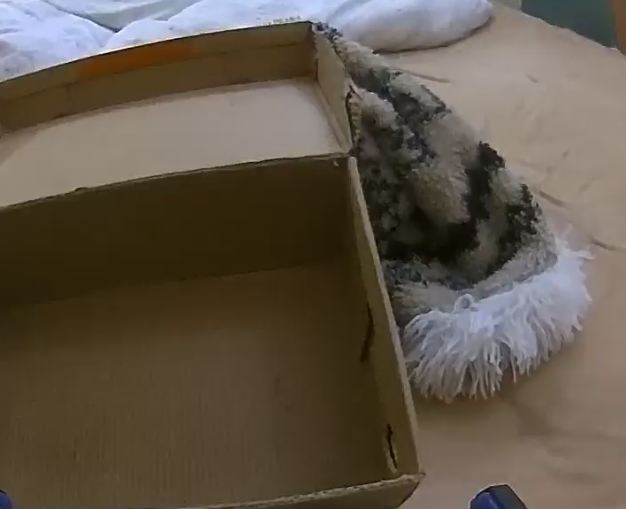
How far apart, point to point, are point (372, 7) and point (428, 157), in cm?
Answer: 79.9 cm
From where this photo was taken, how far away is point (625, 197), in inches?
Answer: 20.8 in
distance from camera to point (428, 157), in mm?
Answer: 378 mm
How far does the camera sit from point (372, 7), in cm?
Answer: 104.3 cm
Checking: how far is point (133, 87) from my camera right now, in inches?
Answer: 16.7 in
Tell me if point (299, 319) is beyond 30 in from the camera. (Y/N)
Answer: N
